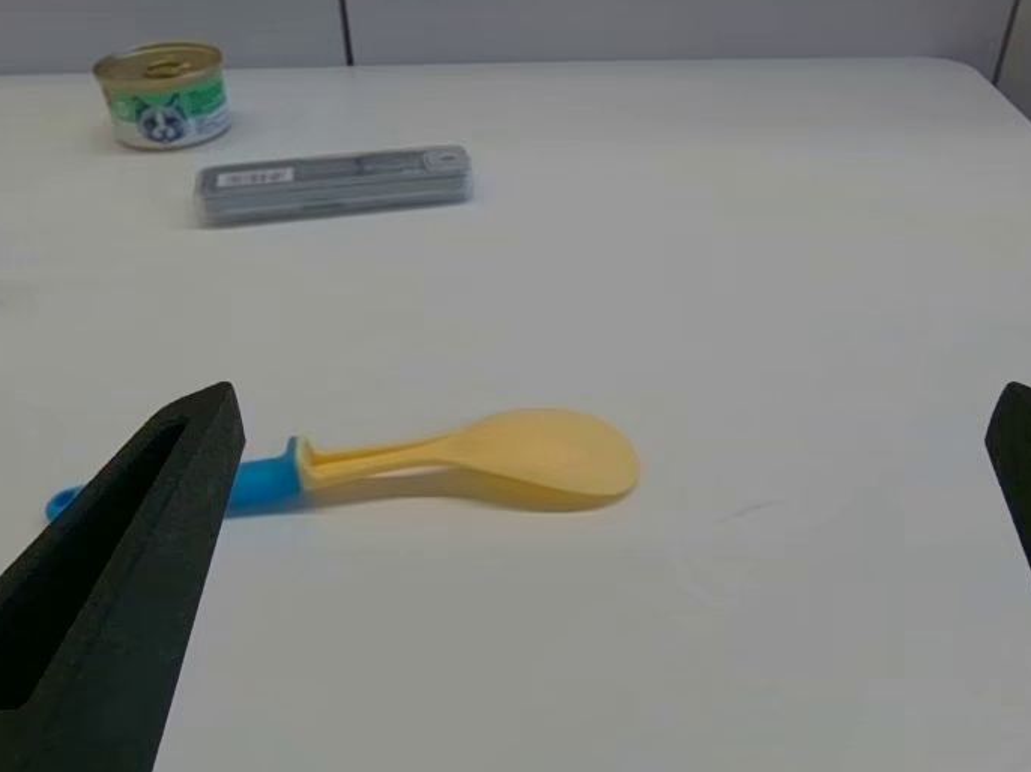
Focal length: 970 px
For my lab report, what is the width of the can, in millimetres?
roughly 67 mm

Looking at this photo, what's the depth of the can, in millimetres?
571 mm.

